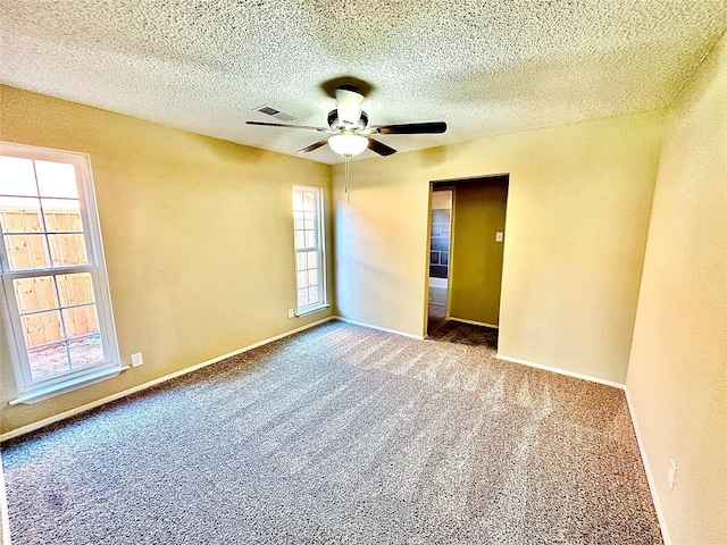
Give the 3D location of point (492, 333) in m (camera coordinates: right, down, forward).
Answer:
(1.83, 0.86, 4.13)

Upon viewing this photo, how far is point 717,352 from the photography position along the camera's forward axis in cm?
115

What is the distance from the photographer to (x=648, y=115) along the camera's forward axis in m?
2.35

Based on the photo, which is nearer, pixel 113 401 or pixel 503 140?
pixel 113 401

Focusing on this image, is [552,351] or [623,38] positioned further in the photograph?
[552,351]

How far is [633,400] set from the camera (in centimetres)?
231

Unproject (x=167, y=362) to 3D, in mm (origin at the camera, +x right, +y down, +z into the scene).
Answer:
(-1918, 884, 2852)

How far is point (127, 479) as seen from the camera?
67.7 inches

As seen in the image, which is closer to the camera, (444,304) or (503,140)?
(503,140)

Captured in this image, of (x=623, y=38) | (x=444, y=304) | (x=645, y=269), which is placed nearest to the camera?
(x=623, y=38)

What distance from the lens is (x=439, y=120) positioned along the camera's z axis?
257 cm

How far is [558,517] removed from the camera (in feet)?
4.89

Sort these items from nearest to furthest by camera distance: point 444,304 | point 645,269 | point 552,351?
point 645,269, point 552,351, point 444,304

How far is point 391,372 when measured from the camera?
9.74ft

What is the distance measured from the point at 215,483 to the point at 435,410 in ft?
5.26

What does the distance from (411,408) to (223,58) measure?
2714mm

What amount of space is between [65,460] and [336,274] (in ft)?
10.9

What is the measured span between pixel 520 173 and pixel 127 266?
379 cm

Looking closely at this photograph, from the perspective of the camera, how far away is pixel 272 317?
3801 mm

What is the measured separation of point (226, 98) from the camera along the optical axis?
2125 mm

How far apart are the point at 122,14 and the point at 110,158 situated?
151cm

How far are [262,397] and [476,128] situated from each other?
3190 millimetres

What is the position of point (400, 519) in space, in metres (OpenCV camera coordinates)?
(0.19, 1.25, 1.48)
